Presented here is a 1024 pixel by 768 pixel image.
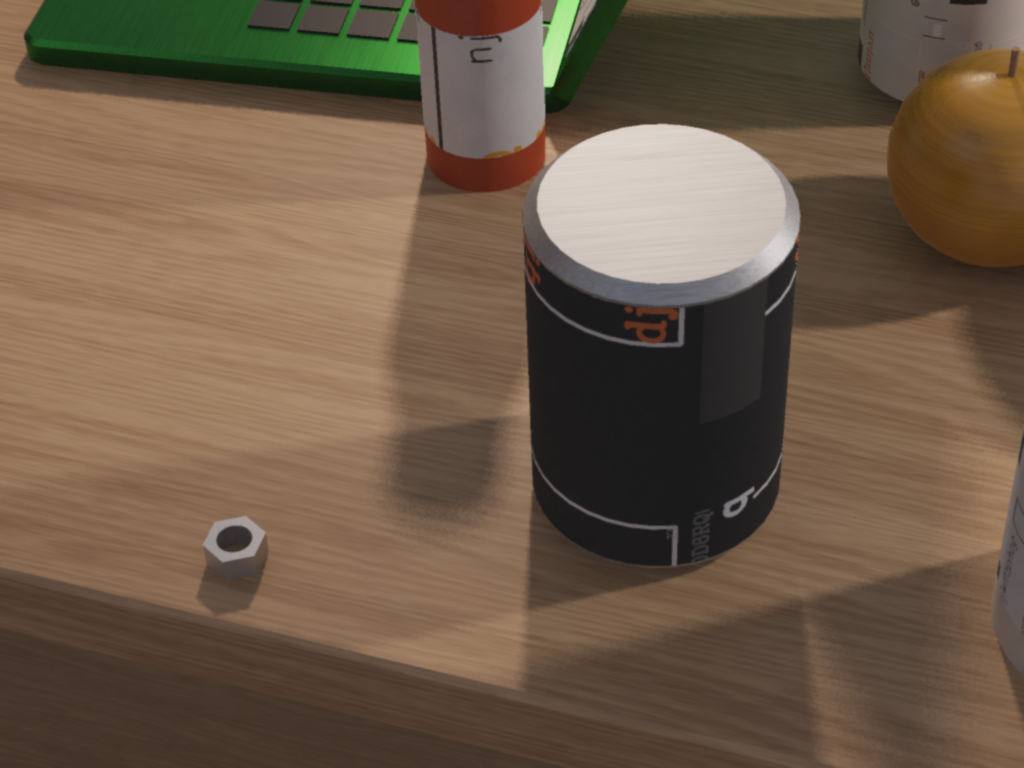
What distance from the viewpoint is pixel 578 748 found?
615mm

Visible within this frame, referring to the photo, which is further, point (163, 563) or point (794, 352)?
point (794, 352)

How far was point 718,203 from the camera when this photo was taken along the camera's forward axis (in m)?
0.58

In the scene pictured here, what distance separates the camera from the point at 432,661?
0.62 metres

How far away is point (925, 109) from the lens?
0.70m

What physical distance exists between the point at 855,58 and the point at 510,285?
0.18 metres

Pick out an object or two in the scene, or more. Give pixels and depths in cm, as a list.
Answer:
- nut [231, 537]: 64.8 cm

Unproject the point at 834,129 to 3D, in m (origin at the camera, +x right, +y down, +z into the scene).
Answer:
(0.115, -0.090, 0.783)

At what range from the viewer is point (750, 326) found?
1.895 feet

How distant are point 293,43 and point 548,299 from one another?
0.27 m

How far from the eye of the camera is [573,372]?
1.942ft

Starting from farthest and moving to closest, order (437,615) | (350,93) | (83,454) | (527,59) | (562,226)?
(350,93)
(527,59)
(83,454)
(437,615)
(562,226)

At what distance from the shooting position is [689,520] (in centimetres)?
62.1

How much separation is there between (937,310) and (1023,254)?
0.03m

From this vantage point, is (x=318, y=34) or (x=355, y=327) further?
(x=318, y=34)

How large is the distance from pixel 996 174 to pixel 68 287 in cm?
30.4

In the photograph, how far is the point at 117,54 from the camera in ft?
2.67

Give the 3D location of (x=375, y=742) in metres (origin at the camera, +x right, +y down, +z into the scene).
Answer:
(-0.088, 0.232, 1.428)
